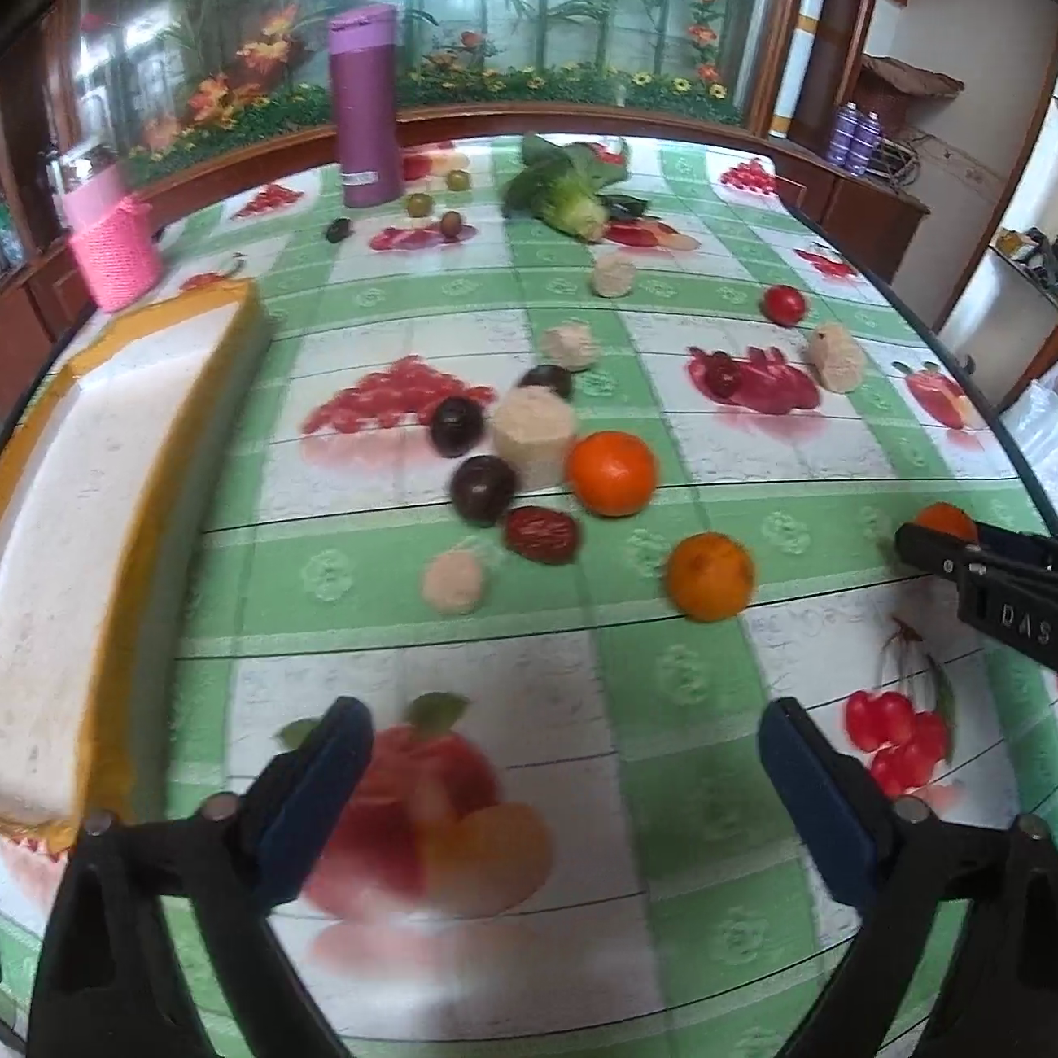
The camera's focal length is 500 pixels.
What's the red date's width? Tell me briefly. Measured across, the red date comes to 2.7 centimeters.
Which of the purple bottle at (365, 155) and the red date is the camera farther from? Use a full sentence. Comparing how far the purple bottle at (365, 155) and the red date are from the camera, the farther is the purple bottle.
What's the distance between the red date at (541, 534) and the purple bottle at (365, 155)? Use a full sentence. The distance of the red date at (541, 534) from the purple bottle at (365, 155) is about 43.0 centimeters.
